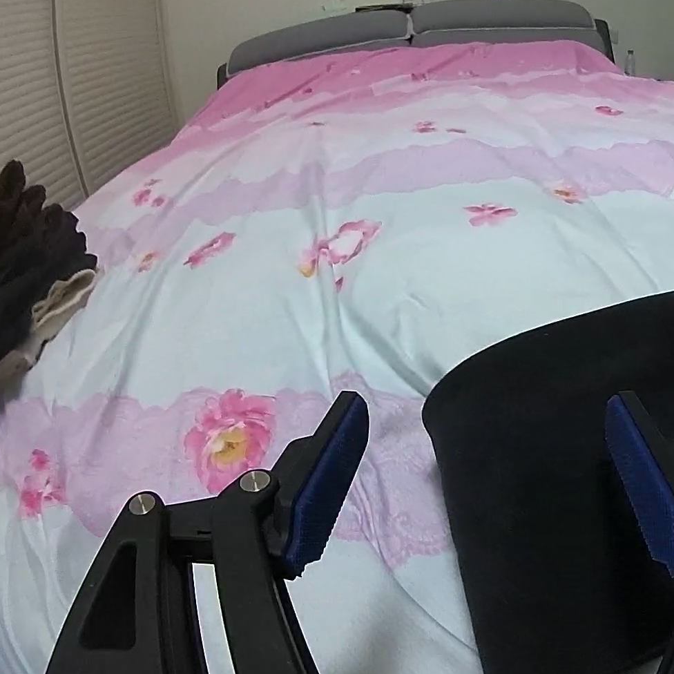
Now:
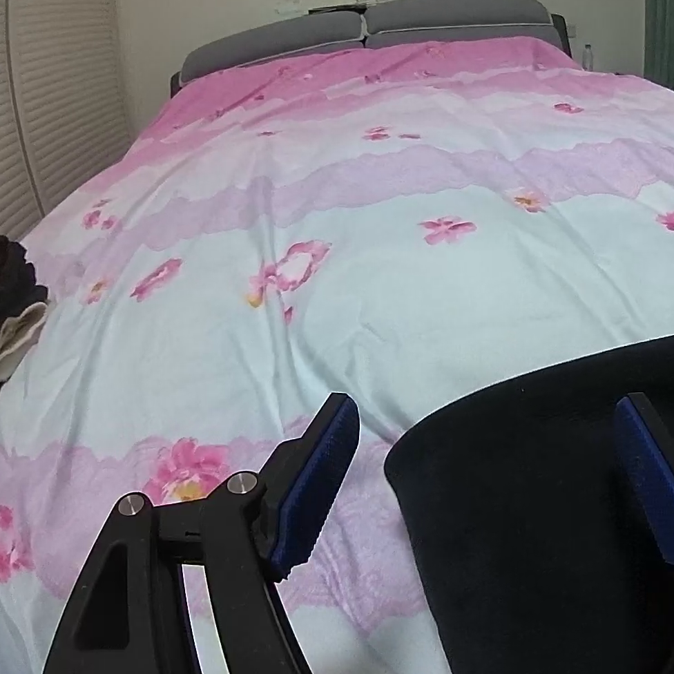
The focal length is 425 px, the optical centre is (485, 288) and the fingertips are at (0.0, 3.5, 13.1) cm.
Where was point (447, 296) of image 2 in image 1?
[488, 272]
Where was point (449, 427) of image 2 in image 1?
[478, 380]
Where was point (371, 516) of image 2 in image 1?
[405, 463]
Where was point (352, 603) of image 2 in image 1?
[381, 541]
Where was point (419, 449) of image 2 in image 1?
[451, 400]
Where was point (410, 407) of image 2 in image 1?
[449, 367]
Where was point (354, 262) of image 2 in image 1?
[402, 240]
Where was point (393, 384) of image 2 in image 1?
[435, 347]
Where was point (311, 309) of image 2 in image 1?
[361, 279]
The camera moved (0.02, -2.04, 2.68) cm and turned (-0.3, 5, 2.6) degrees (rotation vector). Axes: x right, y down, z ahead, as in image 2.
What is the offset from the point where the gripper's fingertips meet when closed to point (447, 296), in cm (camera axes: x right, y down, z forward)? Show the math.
Same point in image 1: (488, 272)
Lens distortion: small
With the camera's turn undone = (488, 272) rotated by (0.3, -5, -2.6) degrees = (450, 270)
Shift in y = 270 - 296 = -26 px
Pixels from centre = 270 - 288 = -18 px
Depth = (focal length * move down - pixels from centre * move ahead) / shift = (425 * (-2.04) - (-18) * 2.68) / (-26) = (-867 - (-48.24)) / (-26) = -818.76 / (-26) = 31.5 cm
Right of the camera = (x - centre x) * depth / focal length = (447 - 485) * 31.5 / 425 = -2.8 cm
Down from the camera = (y - centre y) * depth / focal length = (296 - 288) * 31.5 / 425 = 0.6 cm
From the fingertips = (right, down, depth) - fingertips = (-2.8, 0.6, 31.5) - (0.0, 3.5, 13.1) = (-2.8, -2.9, 18.4) cm
Between the fingers? no
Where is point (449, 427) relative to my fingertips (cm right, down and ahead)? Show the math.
Same point in image 1: (478, 380)
Lens distortion: too large to triangulate
Estimated depth: about 15.5 cm
Right of the camera: about -1.4 cm
Down from the camera: about 5.3 cm
From the fingertips = (right, down, depth) - fingertips = (-1.4, 5.3, 15.5) - (0.0, 3.5, 13.1) = (-1.4, 1.8, 2.4) cm
Between the fingers? no
